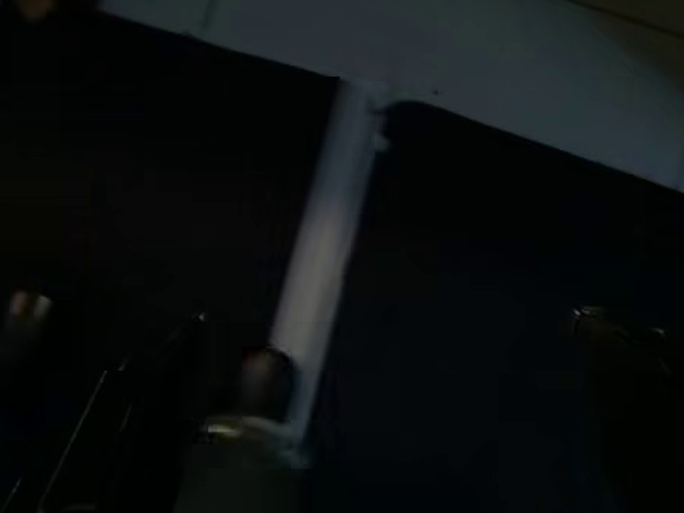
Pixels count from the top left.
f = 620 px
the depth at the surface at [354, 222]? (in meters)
Close to 0.691 meters.
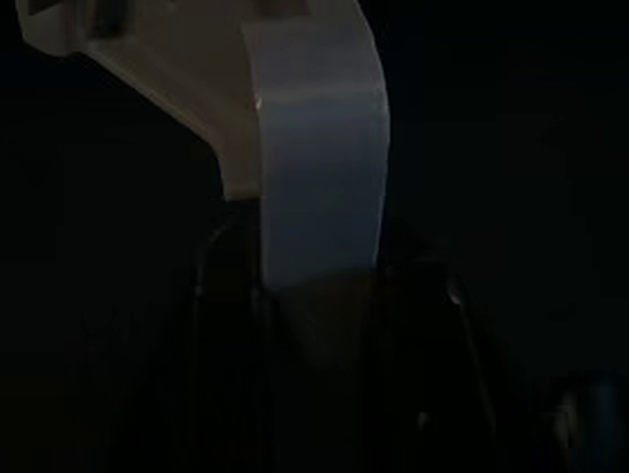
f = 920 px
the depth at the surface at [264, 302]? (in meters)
Close to 0.090 meters.
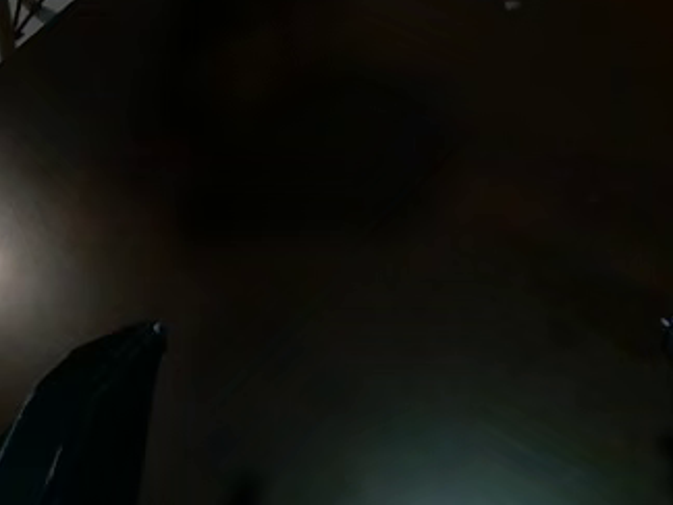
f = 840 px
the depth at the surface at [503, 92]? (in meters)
Close to 0.180 meters.
